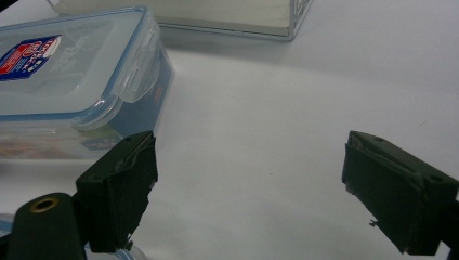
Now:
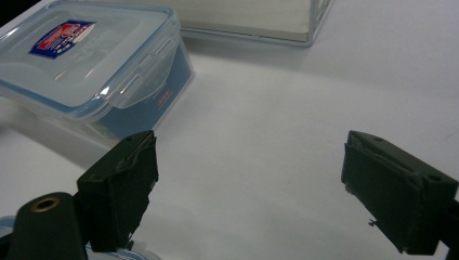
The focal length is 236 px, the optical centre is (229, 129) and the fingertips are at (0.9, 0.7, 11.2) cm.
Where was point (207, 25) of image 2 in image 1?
[186, 21]
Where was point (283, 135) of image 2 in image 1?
[270, 130]
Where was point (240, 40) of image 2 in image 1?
[222, 36]
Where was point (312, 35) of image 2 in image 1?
[293, 29]
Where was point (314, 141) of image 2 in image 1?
[303, 136]
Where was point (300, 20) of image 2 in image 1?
[281, 14]
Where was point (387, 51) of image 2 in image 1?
[367, 45]
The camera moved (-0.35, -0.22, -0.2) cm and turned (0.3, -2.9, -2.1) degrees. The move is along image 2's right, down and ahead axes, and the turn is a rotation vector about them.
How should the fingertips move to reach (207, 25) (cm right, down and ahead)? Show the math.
Same point in image 1: (186, 21)
Lens distortion: small
Corrected for the turn = (186, 21) rotated by (-0.3, 2.9, 2.1) degrees = (202, 22)
Shift in x = 202 - 207 = -5 px, too small to triangulate
Depth ≈ 27.7 cm
Right of the camera = (x - centre x) * depth / focal length = (207 - 229) * 27.7 / 236 = -2.6 cm
Down from the camera = (y - centre y) * depth / focal length = (25 - 129) * 27.7 / 236 = -12.2 cm
Offset = (right, down, depth) - fingertips = (-2.6, -12.2, 27.7) - (0.9, 0.7, 11.2) = (-3.5, -12.9, 16.5) cm
Between the fingers? no
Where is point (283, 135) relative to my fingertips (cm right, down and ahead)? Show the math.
Same point in image 1: (270, 130)
Lens distortion: small
Corrected for the turn = (270, 130) rotated by (-0.3, 2.9, 2.1) degrees = (282, 133)
Shift in y = 133 - 135 = -2 px, too small to triangulate
Depth ≈ 18.8 cm
Right of the camera = (x - centre x) * depth / focal length = (283 - 229) * 18.8 / 236 = 4.3 cm
Down from the camera = (y - centre y) * depth / focal length = (135 - 129) * 18.8 / 236 = 0.5 cm
Offset = (right, down, depth) - fingertips = (4.3, 0.5, 18.8) - (0.9, 0.7, 11.2) = (3.4, -0.2, 7.6) cm
Between the fingers? no
